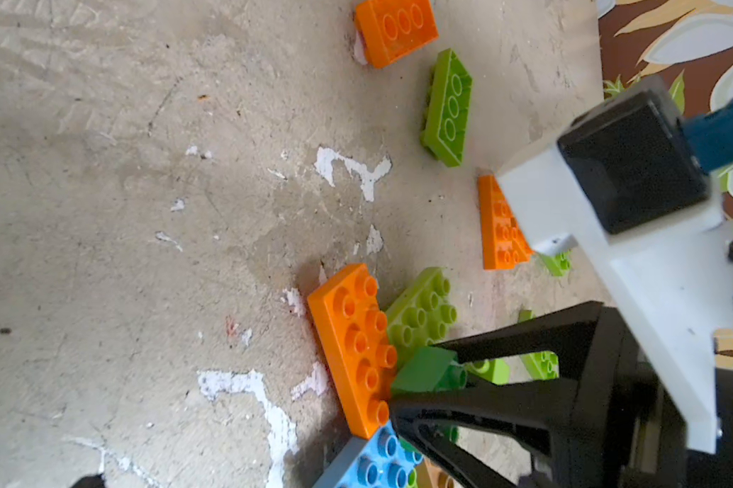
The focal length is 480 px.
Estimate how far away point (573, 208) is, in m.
0.13
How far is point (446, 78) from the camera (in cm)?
29.2
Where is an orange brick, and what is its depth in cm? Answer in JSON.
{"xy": [349, 321], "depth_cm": 19.9}
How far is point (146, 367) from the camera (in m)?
0.15
